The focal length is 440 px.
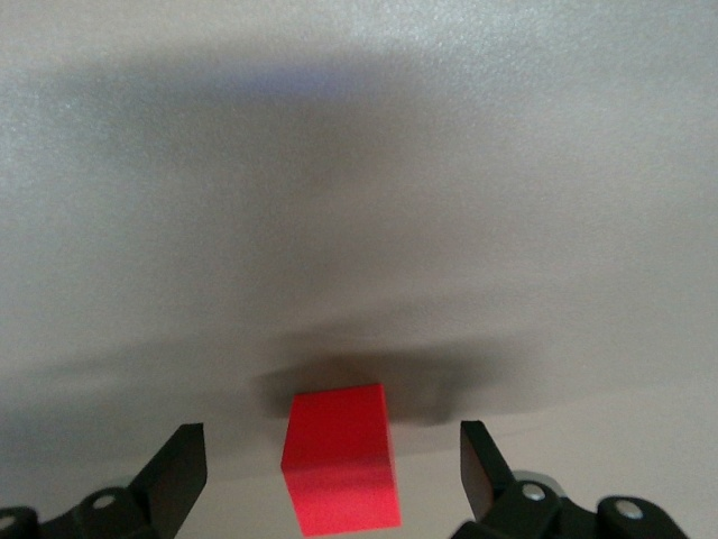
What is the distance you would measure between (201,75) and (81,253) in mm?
70

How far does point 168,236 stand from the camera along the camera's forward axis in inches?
5.46

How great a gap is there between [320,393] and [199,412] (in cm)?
4.8

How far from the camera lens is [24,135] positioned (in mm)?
126

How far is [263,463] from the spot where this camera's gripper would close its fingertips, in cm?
3.8

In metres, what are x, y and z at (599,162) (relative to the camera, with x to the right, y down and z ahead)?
(0.072, -0.033, 0.131)

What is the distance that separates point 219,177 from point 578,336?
13.4 cm

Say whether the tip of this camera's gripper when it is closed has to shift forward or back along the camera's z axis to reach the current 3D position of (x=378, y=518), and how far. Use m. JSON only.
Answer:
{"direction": "back", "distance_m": 0.021}

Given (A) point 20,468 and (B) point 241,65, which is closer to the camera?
(B) point 241,65

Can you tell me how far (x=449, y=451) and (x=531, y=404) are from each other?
0.126ft

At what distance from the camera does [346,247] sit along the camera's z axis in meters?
0.141

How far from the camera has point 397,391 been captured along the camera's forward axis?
0.540 ft

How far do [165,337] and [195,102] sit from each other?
0.081 metres

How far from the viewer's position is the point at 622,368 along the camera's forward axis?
0.161 metres

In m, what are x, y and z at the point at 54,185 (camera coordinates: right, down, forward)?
(-0.094, -0.026, 0.132)

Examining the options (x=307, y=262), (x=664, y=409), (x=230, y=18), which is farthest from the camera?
(x=664, y=409)

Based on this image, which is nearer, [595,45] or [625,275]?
[595,45]

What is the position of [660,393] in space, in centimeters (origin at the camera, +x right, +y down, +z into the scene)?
(11.5, 4.7, 16.6)

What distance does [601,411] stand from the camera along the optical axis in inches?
6.67

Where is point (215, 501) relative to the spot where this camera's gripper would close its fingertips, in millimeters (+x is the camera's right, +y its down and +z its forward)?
(-52, 40, 22)

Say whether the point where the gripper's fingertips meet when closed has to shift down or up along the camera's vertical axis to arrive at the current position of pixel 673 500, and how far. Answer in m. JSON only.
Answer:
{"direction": "down", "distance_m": 0.041}

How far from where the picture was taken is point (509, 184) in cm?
13.3

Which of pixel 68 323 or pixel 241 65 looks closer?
pixel 241 65

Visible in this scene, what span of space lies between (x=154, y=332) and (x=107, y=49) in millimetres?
90

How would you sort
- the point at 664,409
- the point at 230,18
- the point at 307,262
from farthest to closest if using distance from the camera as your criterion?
the point at 664,409
the point at 307,262
the point at 230,18

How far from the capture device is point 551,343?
0.157 m

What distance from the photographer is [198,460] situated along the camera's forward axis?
143 millimetres
